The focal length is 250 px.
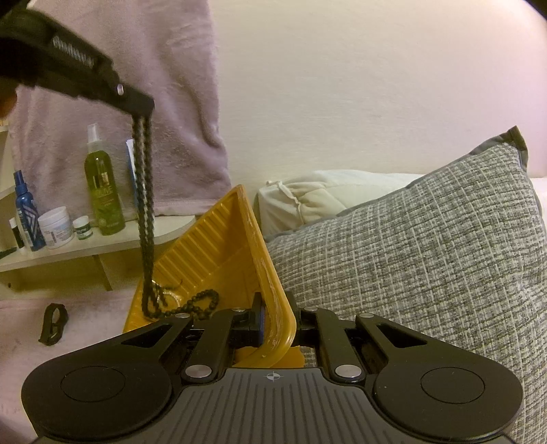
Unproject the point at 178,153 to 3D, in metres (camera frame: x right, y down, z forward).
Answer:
(-0.151, -0.129, 0.370)

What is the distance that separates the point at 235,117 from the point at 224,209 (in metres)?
0.197

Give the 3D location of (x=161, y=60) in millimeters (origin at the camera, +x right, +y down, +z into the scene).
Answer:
(-174, -271, 298)

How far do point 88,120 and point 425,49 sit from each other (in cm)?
74.3

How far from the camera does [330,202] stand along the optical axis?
356mm

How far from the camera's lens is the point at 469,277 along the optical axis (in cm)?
16.5

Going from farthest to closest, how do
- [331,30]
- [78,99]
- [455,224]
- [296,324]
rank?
1. [331,30]
2. [78,99]
3. [455,224]
4. [296,324]

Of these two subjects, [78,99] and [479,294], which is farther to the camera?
[78,99]

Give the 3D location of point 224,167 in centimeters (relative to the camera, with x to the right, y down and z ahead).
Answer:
(-8.1, -11.1, 40.4)

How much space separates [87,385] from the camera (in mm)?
41

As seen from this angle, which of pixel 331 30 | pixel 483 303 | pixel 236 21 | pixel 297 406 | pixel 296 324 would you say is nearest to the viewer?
pixel 297 406

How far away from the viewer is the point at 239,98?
401 mm

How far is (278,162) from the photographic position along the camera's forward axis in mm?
470

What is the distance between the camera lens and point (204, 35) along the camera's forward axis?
0.297m

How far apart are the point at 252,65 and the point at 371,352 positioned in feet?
1.521

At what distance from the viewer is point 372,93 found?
0.448m

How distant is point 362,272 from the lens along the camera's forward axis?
9.19 inches

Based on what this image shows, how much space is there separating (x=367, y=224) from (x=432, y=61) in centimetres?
54.8

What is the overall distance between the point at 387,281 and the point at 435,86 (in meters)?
0.579

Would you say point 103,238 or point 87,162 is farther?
point 103,238

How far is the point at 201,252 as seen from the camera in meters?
0.343

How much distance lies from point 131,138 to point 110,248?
0.177 m

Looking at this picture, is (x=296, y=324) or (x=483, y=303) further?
(x=483, y=303)
